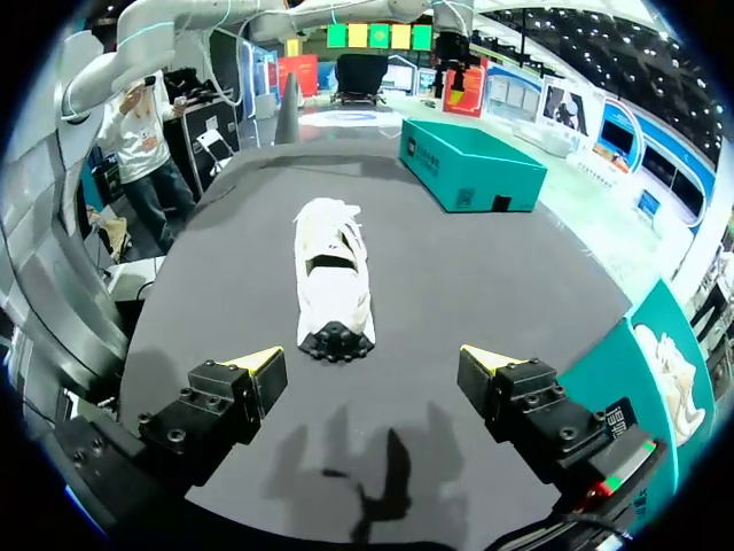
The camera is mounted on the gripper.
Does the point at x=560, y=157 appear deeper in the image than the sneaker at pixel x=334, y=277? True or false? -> True
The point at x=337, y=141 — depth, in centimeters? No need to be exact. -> Approx. 91 centimeters
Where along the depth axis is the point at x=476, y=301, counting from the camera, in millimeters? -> Approx. 339 millimeters
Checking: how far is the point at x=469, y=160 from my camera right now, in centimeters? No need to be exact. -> Approx. 43 centimeters
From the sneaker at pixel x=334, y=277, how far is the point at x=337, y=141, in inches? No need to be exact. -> Approx. 34 inches
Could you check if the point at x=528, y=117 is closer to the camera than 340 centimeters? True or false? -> False
